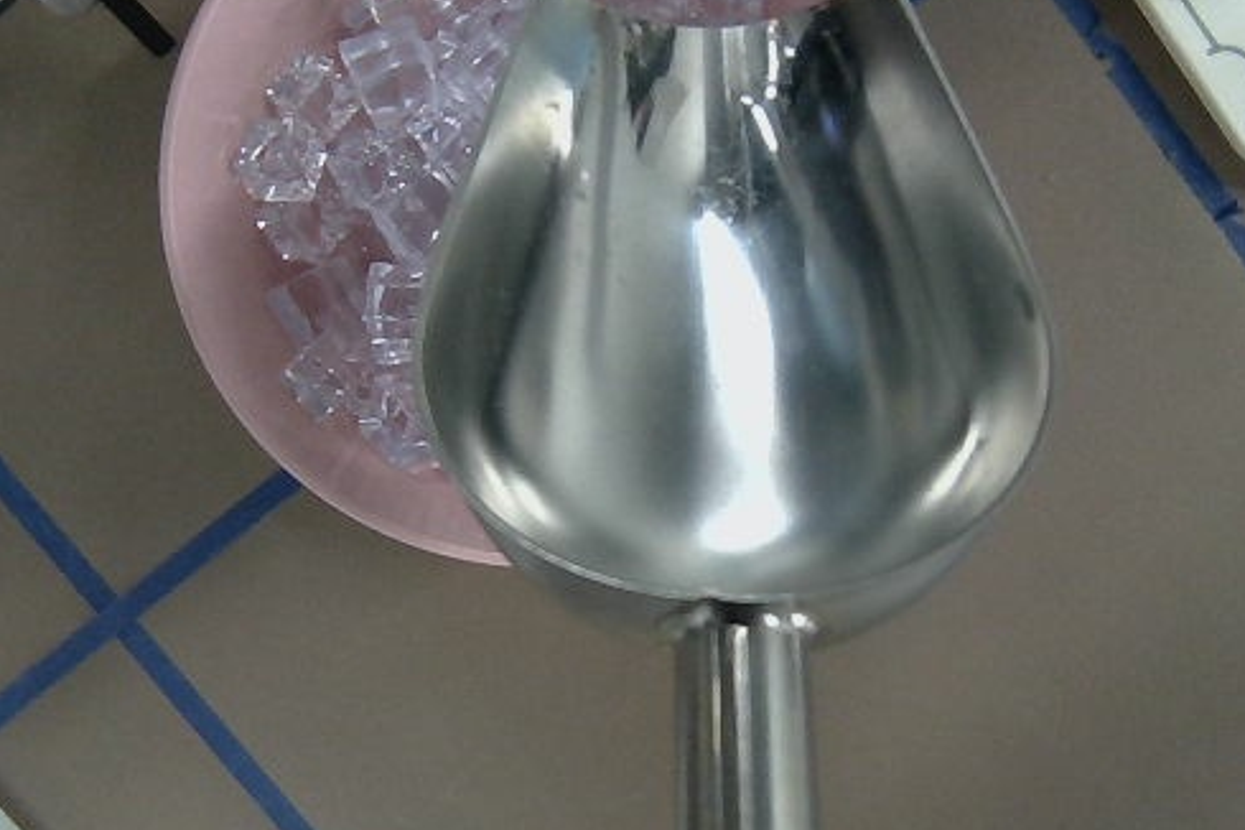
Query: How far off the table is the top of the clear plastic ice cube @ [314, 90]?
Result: About 3.2 in
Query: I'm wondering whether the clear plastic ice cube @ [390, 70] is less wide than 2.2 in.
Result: Yes
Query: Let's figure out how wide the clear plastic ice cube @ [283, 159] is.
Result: About 1.1 in
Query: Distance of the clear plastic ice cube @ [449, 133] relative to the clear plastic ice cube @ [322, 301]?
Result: About 2.5 in
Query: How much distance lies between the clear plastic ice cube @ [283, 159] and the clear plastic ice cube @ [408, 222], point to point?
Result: About 1.5 in
